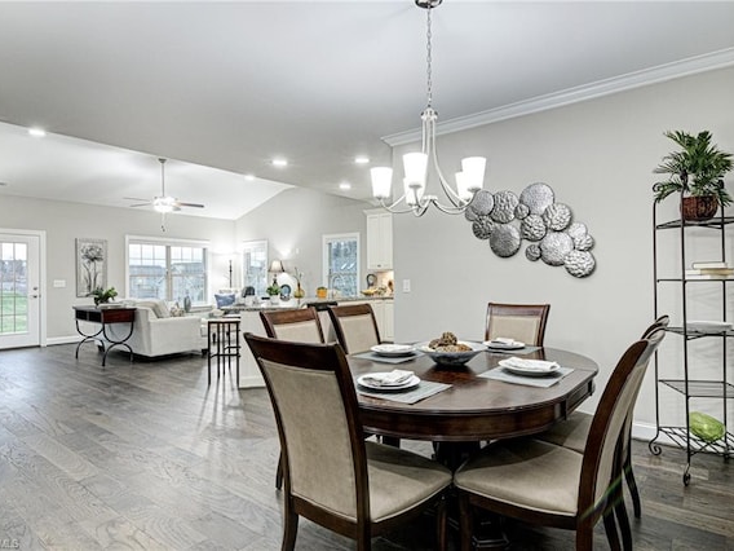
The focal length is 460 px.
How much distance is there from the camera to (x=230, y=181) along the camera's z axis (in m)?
8.75

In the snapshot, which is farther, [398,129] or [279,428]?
[398,129]

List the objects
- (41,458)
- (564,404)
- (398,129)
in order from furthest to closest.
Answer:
(398,129) > (41,458) > (564,404)

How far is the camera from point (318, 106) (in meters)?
3.65

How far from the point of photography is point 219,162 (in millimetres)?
5381

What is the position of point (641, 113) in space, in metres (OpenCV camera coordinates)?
(1.92, -1.13, 3.15)

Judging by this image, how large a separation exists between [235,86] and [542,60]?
6.83 ft

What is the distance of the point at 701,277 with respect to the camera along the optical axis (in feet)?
8.68

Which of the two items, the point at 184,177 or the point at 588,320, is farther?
the point at 184,177

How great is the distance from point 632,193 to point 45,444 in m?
4.47

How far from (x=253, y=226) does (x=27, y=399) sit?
21.2 ft

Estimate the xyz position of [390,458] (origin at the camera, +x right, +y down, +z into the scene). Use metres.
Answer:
(0.10, 0.73, 1.82)

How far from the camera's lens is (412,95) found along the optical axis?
3.42 meters

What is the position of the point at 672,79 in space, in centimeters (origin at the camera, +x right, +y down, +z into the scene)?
(205, -132, 302)

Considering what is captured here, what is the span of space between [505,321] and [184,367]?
4534mm

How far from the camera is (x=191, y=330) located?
676 centimetres

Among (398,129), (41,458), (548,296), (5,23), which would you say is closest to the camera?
(5,23)

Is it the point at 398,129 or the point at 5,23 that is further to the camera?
the point at 398,129

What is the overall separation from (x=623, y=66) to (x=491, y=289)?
1839mm

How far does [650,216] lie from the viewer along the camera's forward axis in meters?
3.11

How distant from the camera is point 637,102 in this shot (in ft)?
10.4

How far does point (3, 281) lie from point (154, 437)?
625 centimetres

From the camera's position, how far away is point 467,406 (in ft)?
5.01
